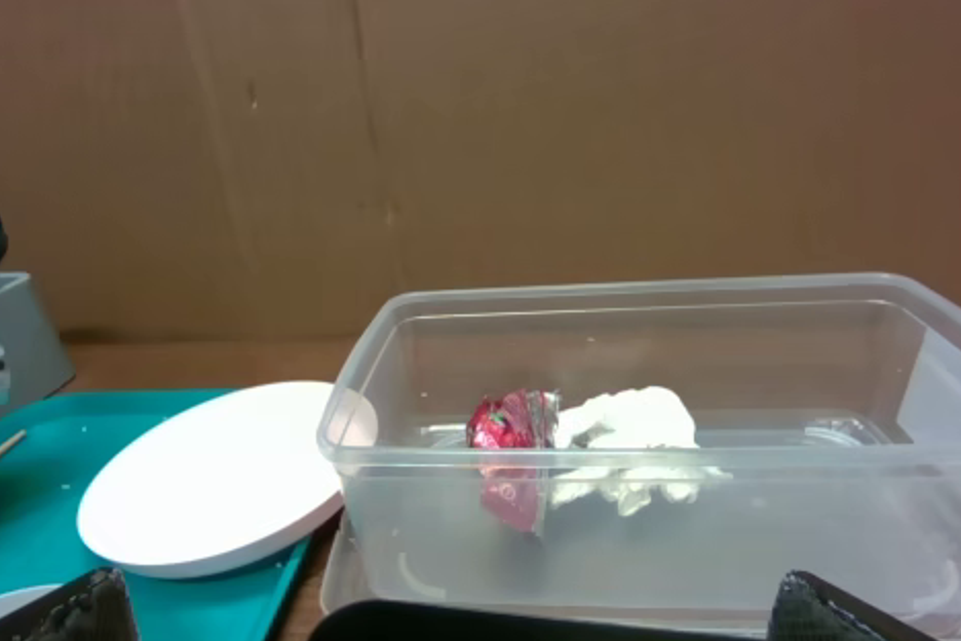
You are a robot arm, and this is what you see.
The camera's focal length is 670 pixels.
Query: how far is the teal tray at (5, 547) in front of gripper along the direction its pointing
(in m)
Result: About 0.247m.
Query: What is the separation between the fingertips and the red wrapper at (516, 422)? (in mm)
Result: About 313mm.
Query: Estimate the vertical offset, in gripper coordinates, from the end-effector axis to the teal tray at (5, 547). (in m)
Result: 0.201m down.
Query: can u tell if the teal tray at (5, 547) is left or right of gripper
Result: Left.
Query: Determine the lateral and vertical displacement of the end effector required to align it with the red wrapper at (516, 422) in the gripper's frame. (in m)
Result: 0.039m to the right; 0.131m down.
